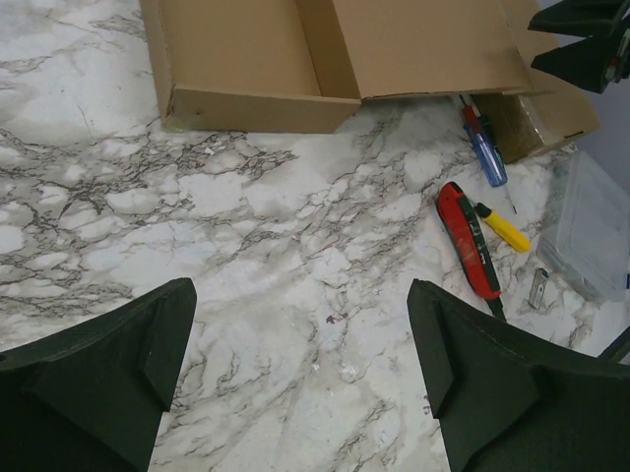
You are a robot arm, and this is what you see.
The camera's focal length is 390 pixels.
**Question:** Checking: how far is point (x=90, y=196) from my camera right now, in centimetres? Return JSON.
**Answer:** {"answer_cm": 30.6}

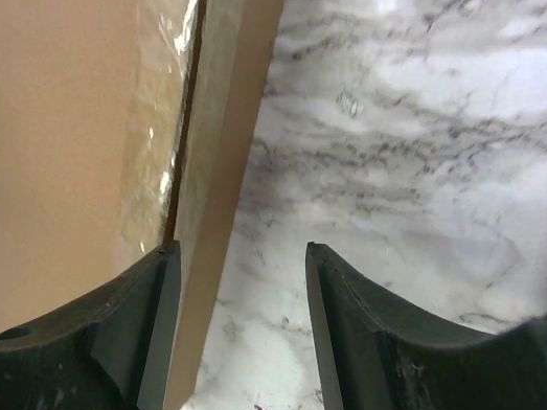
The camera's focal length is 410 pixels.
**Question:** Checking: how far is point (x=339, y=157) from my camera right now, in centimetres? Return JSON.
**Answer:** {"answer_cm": 18.3}

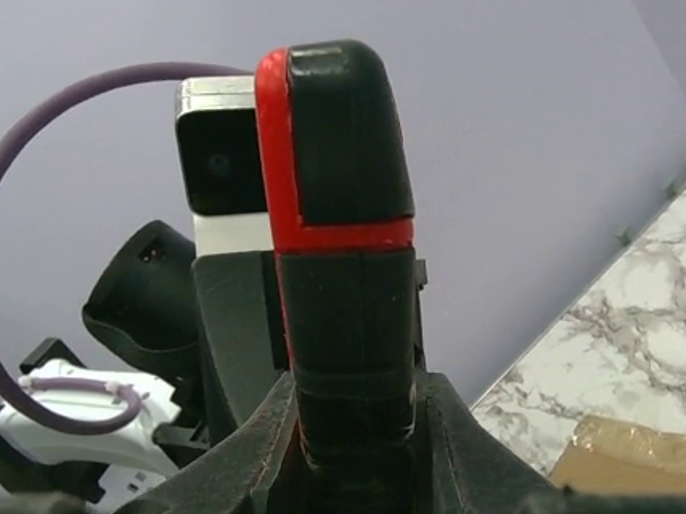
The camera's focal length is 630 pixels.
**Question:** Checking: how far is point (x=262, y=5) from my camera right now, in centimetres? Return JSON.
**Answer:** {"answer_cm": 75.2}

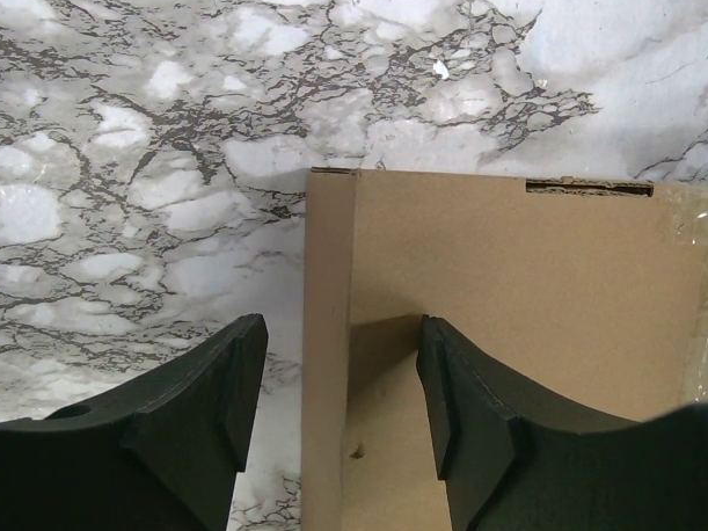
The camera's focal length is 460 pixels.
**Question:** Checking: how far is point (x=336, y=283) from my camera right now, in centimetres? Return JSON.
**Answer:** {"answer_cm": 15.3}

